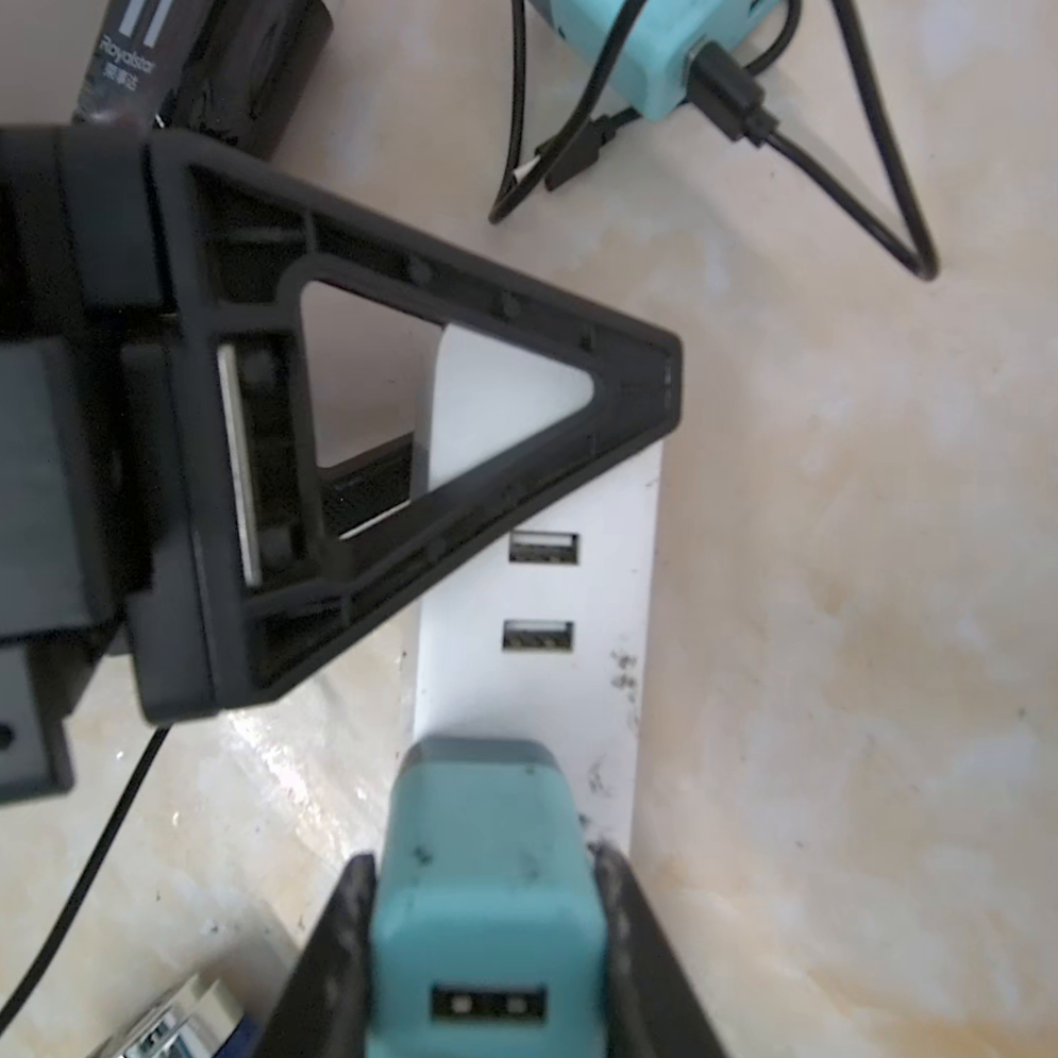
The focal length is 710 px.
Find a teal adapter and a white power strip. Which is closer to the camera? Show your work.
Teal adapter: at (490, 918), depth ≈ 7.6 cm
White power strip: at (533, 630), depth ≈ 12.1 cm
Depths: 7.6 < 12.1
Closer: teal adapter
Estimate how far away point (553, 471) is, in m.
0.12
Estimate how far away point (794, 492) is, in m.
0.16
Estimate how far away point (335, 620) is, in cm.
9.8
